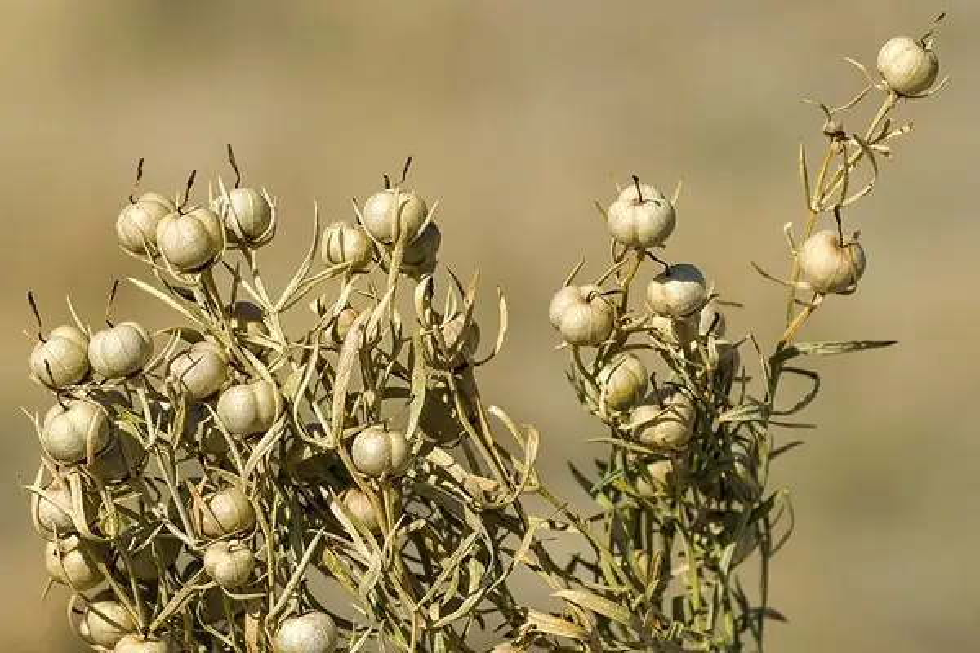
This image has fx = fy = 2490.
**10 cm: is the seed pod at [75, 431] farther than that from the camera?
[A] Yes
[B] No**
[A] Yes

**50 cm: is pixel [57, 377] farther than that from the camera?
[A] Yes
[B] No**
[B] No

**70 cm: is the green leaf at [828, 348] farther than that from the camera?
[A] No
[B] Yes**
[A] No

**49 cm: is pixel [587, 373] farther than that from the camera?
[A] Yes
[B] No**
[B] No

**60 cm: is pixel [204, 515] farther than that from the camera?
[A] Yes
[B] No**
[B] No

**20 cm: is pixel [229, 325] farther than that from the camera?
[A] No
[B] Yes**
[B] Yes

